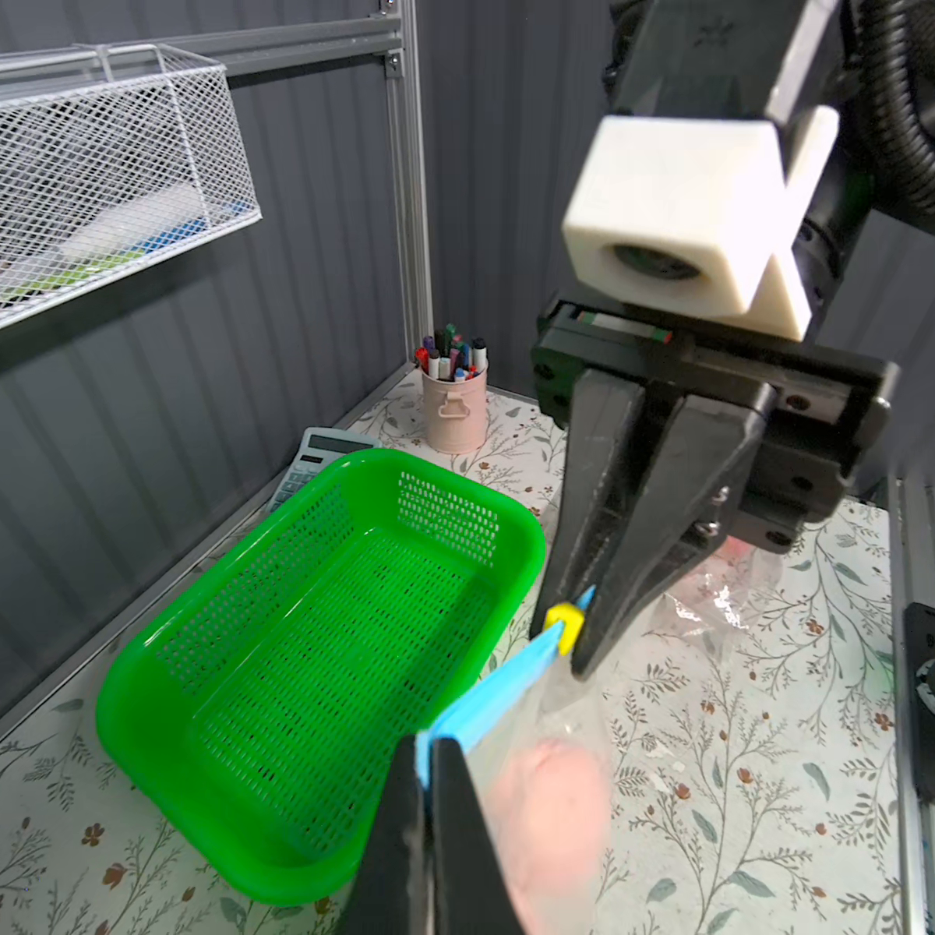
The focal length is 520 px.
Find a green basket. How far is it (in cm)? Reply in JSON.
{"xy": [318, 647], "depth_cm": 53.9}
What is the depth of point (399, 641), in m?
0.541
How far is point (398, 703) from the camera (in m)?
0.495
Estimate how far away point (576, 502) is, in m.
0.146
